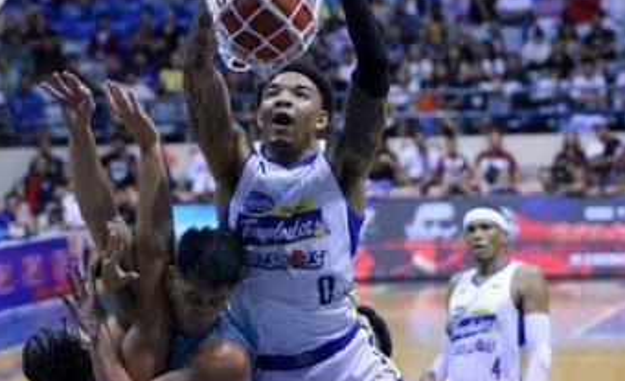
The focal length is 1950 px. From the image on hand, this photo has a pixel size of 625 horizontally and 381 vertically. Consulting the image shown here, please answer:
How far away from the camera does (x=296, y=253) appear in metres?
5.87

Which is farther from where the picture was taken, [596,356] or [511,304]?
[596,356]

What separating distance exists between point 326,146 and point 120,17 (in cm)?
2407

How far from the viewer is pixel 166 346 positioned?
5588 millimetres

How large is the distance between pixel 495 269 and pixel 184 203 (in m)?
14.1

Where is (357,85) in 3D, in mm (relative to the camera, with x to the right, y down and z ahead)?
(136, -316, 5908)

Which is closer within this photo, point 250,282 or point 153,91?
point 250,282

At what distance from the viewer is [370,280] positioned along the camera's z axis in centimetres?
2334

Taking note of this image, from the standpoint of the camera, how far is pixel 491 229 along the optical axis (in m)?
9.20

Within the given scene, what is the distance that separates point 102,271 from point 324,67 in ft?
69.6

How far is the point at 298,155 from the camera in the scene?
6.05m

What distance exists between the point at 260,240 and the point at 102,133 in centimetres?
2109

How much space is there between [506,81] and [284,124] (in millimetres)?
21314

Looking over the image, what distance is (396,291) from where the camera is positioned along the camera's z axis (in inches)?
879

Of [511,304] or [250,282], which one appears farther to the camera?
[511,304]

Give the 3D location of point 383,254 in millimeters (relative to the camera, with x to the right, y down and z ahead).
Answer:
(846, 769, 23322)

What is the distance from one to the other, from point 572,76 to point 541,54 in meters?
0.97

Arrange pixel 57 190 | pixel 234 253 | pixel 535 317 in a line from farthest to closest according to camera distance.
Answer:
1. pixel 57 190
2. pixel 535 317
3. pixel 234 253

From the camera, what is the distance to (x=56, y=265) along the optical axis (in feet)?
74.4

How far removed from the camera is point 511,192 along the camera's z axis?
23343 mm

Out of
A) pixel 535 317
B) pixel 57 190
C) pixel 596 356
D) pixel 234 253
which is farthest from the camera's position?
pixel 57 190

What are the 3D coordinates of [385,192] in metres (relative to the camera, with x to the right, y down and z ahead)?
(0.89, 0.02, 23.86)

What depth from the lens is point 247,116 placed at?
25.7 m
